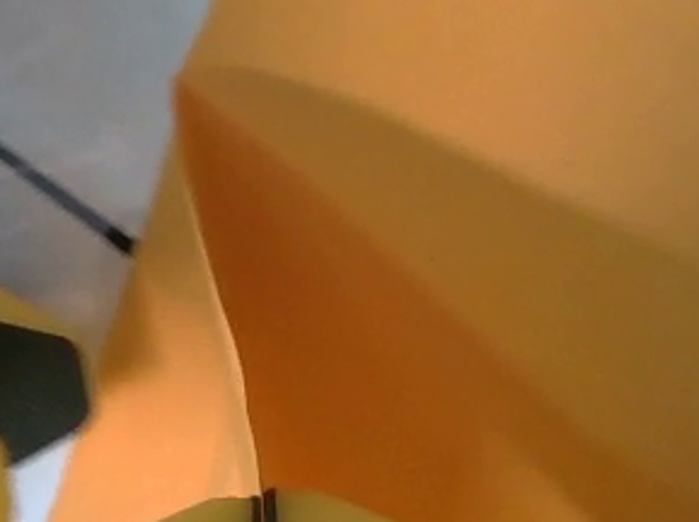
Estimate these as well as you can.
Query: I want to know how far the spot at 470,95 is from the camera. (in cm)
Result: 11.6
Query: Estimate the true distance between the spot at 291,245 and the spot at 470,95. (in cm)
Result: 3.7
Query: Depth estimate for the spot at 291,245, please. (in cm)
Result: 14.0
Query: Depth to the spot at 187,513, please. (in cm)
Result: 8.6
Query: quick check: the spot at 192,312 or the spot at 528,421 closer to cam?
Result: spot at 528,421
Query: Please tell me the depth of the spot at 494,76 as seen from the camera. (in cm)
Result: 11.4
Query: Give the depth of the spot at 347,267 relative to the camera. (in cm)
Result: 13.2
